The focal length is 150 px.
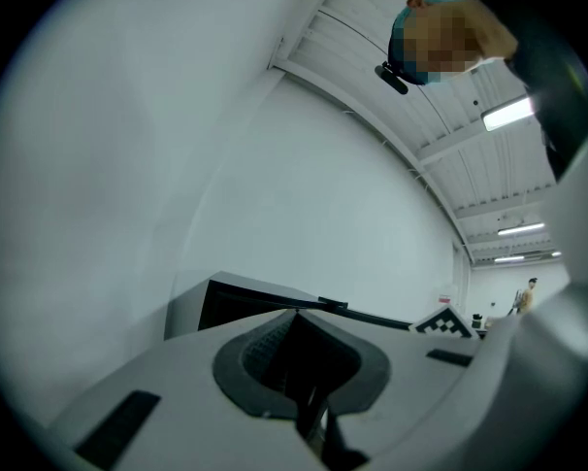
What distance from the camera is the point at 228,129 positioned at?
0.707 metres

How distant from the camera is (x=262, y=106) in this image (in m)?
0.841

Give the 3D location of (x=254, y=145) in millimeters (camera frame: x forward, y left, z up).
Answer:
(777, 234, 540)

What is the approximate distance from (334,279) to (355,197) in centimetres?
61.7

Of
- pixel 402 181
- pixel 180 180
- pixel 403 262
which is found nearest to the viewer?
pixel 180 180

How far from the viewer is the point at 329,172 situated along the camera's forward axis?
96.8 cm

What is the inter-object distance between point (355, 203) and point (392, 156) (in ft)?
3.483

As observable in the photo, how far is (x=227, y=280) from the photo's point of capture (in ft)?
1.353

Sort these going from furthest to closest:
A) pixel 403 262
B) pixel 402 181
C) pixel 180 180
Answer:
pixel 402 181
pixel 403 262
pixel 180 180

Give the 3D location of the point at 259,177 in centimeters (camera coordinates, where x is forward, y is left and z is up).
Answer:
(76.4, 19.0, 32.2)

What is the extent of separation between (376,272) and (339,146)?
104.8cm

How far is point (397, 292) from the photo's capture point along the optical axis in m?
1.110

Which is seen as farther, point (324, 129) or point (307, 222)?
point (324, 129)

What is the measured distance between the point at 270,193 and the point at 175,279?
0.638 meters

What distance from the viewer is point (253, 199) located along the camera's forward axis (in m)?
0.737

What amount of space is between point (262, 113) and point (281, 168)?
47.6cm

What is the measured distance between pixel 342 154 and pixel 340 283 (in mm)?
965

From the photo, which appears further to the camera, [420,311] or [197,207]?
[420,311]

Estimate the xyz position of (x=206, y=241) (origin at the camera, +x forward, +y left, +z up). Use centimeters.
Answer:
(62.3, 40.9, -2.8)

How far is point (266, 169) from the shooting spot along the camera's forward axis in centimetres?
78.7

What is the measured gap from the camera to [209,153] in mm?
649

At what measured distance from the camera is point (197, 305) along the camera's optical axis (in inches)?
22.68

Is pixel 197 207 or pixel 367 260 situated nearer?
pixel 197 207
